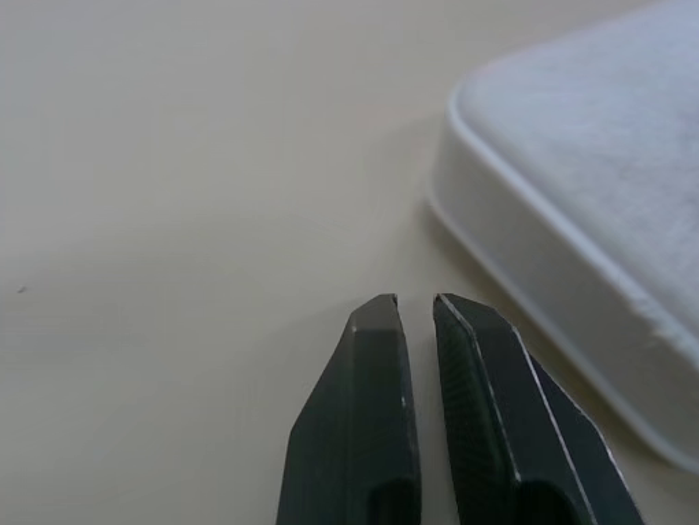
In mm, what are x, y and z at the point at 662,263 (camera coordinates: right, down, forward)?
(45, 0, 76)

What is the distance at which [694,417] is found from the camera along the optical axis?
76mm

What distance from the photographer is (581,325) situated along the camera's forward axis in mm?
87

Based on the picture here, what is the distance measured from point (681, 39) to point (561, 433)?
99mm

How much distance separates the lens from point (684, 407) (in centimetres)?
7.6

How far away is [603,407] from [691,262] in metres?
0.030

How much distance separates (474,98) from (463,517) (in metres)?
0.071

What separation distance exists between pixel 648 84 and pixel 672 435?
0.066 meters

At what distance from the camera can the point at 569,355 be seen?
0.093 metres

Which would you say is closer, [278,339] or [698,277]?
[698,277]

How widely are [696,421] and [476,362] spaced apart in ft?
0.118

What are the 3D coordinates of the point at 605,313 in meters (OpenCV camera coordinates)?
(0.039, 0.008, 0.081)

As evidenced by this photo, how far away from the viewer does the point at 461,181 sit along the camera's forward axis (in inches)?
3.93

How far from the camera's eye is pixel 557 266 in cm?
8.7

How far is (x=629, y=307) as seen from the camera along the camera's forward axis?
77mm

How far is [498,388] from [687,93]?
76mm

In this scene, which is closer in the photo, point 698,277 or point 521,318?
point 698,277

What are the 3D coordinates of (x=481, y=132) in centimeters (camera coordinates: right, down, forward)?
(2.3, -2.3, 9.5)

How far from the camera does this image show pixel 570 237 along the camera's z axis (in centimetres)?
8.2

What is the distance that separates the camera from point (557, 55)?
4.30 inches
